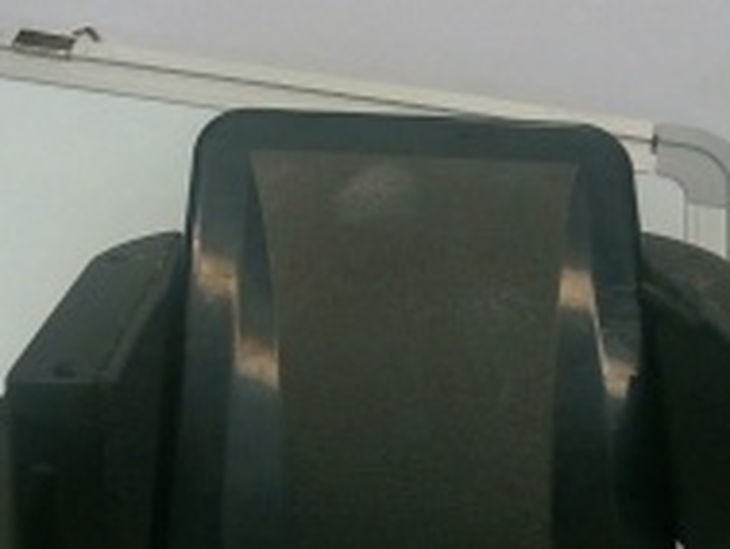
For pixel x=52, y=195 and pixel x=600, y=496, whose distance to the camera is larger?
pixel x=52, y=195

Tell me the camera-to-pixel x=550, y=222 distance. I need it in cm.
approx. 8.8cm

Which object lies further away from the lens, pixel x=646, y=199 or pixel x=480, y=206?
pixel x=646, y=199

